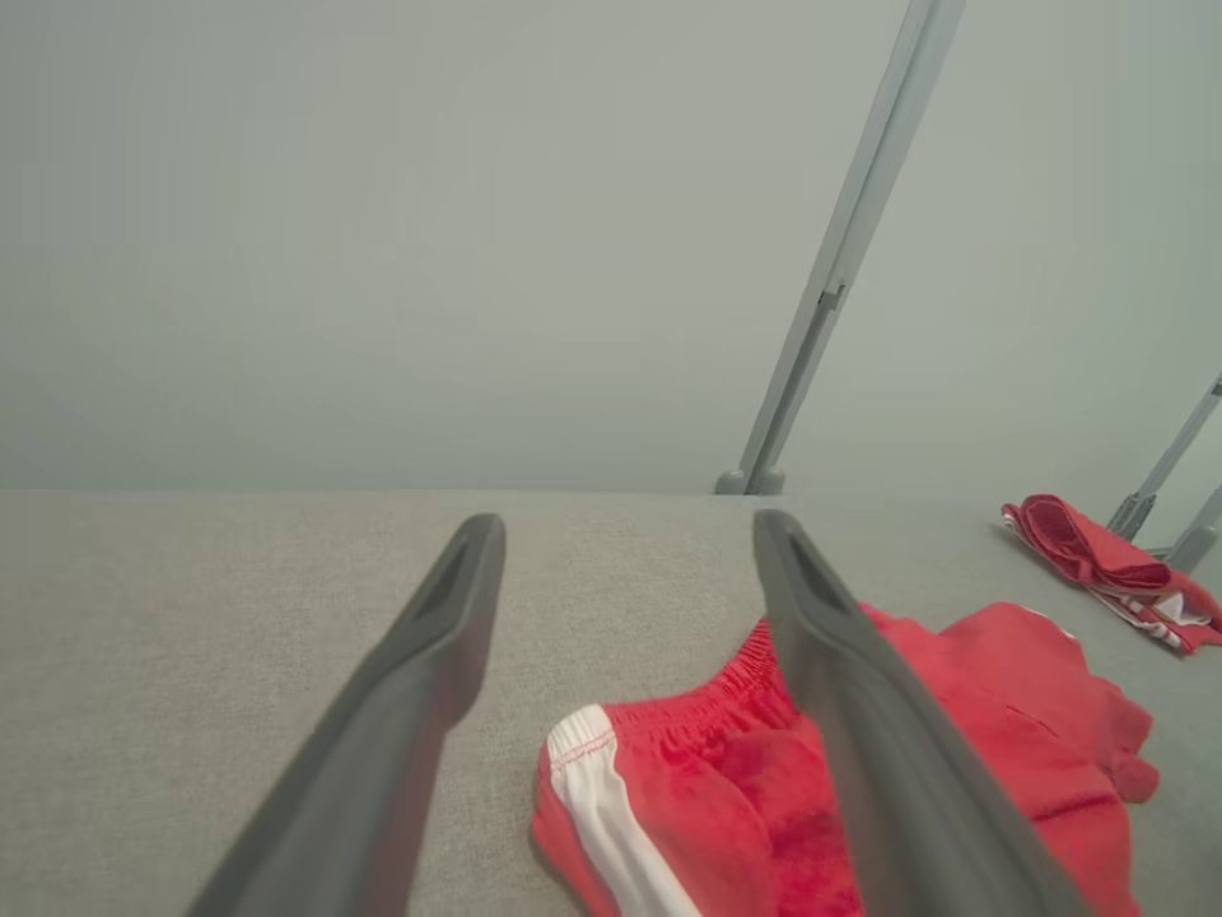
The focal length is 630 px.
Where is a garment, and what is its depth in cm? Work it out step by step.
Pixel: (1164, 603)
Edge pixels: (1106, 604), (1139, 549)
Apparent span = √((1139 − 1106)² + (604 − 549)²) = 64 px
True span ≈ 4.8 cm
Distance = focal length × true span / apparent span = 630 × 4.8 / 64 = 47.2 cm
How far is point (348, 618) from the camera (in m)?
0.27
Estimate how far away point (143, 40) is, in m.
0.41
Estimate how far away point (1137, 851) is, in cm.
26.2
